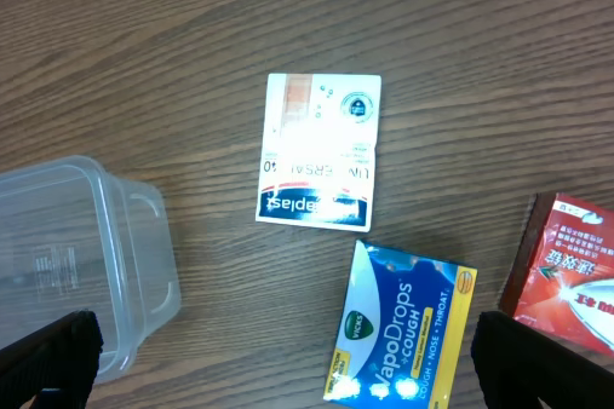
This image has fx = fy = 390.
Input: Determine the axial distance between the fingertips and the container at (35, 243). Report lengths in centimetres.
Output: 22 centimetres
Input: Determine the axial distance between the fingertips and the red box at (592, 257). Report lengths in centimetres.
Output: 13 centimetres
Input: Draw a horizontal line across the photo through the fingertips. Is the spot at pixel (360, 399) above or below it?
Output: below
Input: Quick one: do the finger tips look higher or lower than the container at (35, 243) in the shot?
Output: lower
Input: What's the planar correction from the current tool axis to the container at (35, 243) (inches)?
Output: 9 inches left / 5 inches down
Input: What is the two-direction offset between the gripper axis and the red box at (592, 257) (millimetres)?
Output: 194 millimetres right / 69 millimetres down
